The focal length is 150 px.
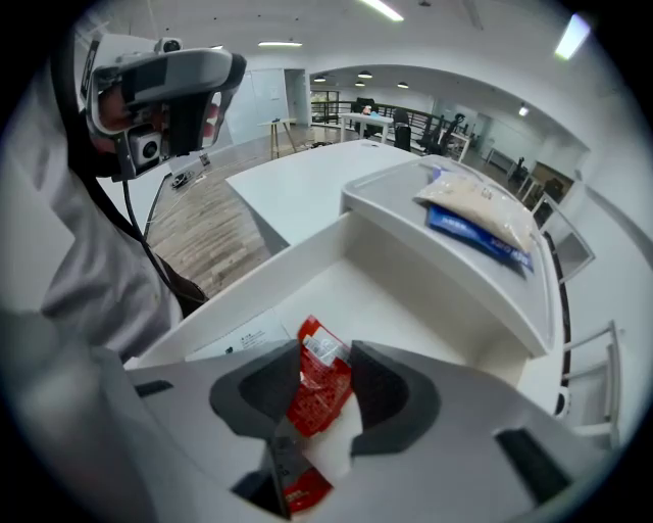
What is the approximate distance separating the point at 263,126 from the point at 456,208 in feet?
20.112

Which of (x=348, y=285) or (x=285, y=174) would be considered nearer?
(x=348, y=285)

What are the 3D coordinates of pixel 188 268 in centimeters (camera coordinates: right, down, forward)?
(-120.5, 2.9, 106.4)

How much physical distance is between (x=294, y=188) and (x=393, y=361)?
0.302 m

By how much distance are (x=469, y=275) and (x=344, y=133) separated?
9.406 feet

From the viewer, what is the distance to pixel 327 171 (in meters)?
0.325

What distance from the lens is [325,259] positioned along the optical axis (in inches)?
5.13

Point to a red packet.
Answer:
[318, 383]

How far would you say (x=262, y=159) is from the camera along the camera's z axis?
8.128 ft

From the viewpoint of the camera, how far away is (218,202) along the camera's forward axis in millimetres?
1626

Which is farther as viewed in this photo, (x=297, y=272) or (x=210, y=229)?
(x=210, y=229)

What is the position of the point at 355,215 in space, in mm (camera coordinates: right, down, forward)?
(22, -39, 115)

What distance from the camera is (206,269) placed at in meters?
1.062

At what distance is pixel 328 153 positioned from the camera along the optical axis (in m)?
0.407

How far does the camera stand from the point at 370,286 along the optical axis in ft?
0.423

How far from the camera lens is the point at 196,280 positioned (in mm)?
997

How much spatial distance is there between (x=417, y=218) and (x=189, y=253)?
1720 millimetres

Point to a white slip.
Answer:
(240, 336)

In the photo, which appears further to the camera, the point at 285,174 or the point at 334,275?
the point at 285,174
